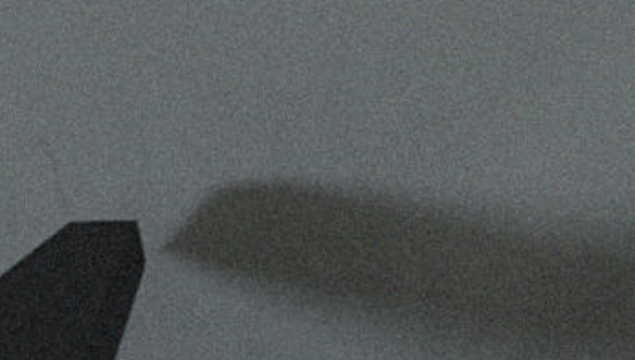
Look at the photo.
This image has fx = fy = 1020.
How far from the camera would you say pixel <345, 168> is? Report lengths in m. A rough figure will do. around 0.12 m
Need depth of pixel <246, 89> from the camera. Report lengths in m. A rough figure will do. around 0.12 m
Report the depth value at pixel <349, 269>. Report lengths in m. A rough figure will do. around 0.12 m
